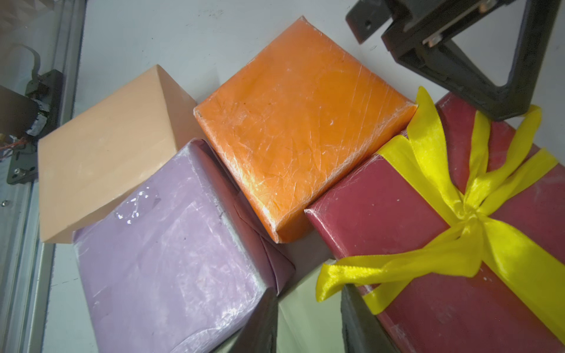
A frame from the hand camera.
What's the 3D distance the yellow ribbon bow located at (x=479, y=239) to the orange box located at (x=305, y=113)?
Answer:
About 13.1cm apart.
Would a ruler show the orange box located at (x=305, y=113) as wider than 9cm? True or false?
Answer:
True.
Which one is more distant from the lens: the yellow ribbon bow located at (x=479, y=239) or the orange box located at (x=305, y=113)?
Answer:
The farther one is the orange box.
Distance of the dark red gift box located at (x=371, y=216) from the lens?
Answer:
About 12.8cm.
